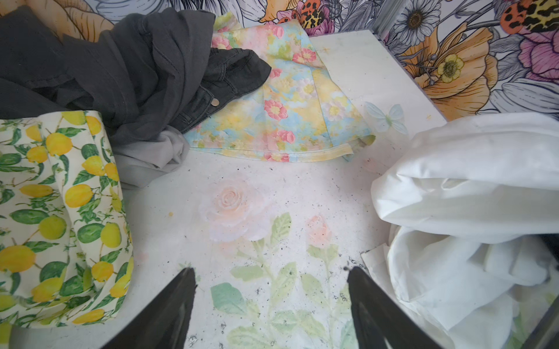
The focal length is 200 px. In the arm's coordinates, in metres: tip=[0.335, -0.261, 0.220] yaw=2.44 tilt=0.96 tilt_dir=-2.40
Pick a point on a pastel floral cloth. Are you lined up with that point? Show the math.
Pastel floral cloth: at (295, 121)
Going straight down, the gripper lands at: (245, 280)
Error right in the image ≈ 0.086 m
Error up in the image ≈ 0.267 m
Image right, in the arm's axes = (cos(yaw), sin(yaw)) = (cos(2.44), sin(2.44)) = (-0.764, 0.645)
Image up, in the arm's axes = (-sin(yaw), cos(yaw)) = (-0.645, -0.764)
Move = error right × image right + error up × image up = 0.086 × (-0.764, 0.645) + 0.267 × (-0.645, -0.764) = (-0.238, -0.149) m
Goal = tip + move = (0.335, -0.261) + (-0.238, -0.149) = (0.097, -0.410) m
Distance to move = √((-0.238)² + (-0.149)²) = 0.281 m
Lined up (within 0.02 m)? 0.281 ≥ 0.02, so no
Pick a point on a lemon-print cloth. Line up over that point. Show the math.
Lemon-print cloth: at (67, 262)
Going straight down, the gripper lands at: (245, 280)
Error right in the image ≈ -0.184 m
Error up in the image ≈ 0.016 m
Image right, in the arm's axes = (cos(yaw), sin(yaw)) = (cos(2.44), sin(2.44)) = (-0.764, 0.645)
Image up, in the arm's axes = (-sin(yaw), cos(yaw)) = (-0.645, -0.764)
Move = error right × image right + error up × image up = -0.184 × (-0.764, 0.645) + 0.016 × (-0.645, -0.764) = (0.130, -0.131) m
Goal = tip + move = (0.335, -0.261) + (0.130, -0.131) = (0.465, -0.392) m
Distance to move = √(0.130² + (-0.131)²) = 0.185 m
Lined up already (within 0.02 m)? 0.185 ≥ 0.02, so no
